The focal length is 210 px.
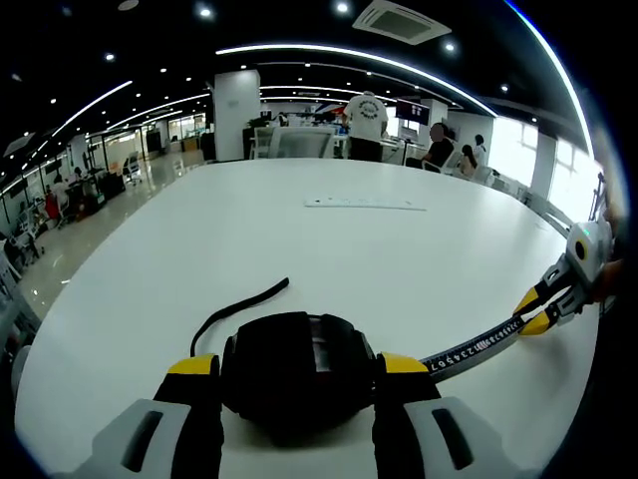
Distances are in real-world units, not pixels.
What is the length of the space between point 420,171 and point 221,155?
17.152ft

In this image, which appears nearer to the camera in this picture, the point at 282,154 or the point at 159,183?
the point at 282,154

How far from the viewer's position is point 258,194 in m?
0.468

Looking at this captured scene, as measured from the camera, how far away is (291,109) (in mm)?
5437

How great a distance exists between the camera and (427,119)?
278.9 cm

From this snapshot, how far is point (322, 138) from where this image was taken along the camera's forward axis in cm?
113.4

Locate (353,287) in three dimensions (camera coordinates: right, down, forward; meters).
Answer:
(0.050, 0.040, 0.230)

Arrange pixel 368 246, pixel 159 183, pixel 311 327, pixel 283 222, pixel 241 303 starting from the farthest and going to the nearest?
pixel 159 183 → pixel 283 222 → pixel 368 246 → pixel 241 303 → pixel 311 327

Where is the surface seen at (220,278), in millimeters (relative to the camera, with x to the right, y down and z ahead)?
(-103, 32, 234)

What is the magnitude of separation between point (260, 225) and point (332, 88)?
6.989 m

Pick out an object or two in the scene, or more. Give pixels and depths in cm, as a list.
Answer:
- black tape measure case [297, 368]: 7.2 cm

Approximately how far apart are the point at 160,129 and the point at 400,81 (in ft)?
23.321

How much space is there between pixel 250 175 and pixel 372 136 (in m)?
2.465

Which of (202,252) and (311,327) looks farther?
(202,252)

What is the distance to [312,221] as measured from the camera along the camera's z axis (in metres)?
0.361

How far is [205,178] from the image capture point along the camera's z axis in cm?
62.0

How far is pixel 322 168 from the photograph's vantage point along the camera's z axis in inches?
28.38

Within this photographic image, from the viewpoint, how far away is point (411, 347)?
164 mm
